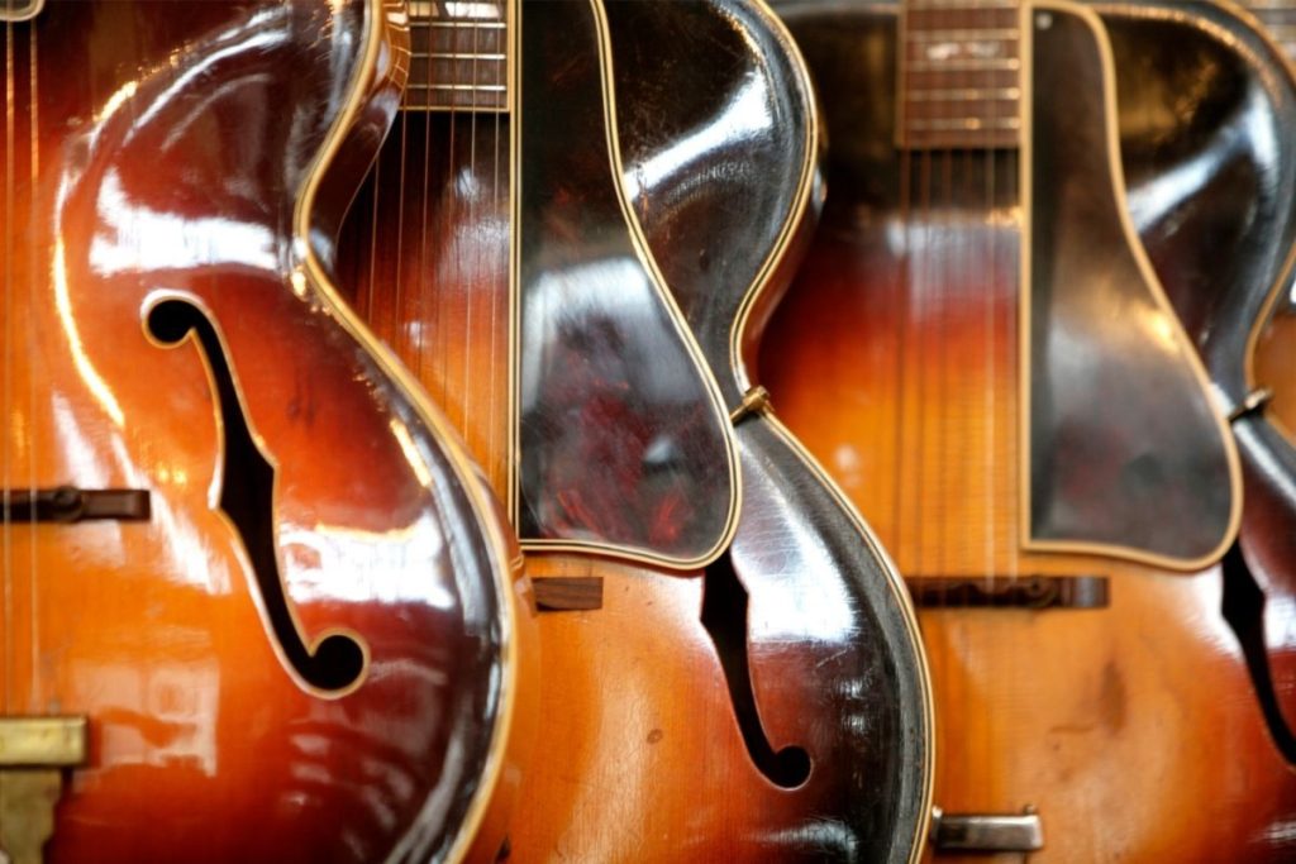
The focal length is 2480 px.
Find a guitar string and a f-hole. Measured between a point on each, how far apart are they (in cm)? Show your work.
Guitar string: at (33, 359), depth: about 96.5 cm
F-hole: at (257, 505), depth: about 94.7 cm
Offset across the image: about 10.6 cm
Depth offset = 96.5 - 94.7 = 1.8 cm
Distance = sqrt(offset across the image^2 + depth offset^2) = sqrt(10.6^2 + 1.8^2) = 10.8 cm
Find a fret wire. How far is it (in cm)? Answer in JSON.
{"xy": [962, 94], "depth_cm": 121.0}
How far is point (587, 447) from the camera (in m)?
1.072
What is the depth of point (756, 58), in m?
1.119
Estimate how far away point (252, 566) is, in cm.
93.8
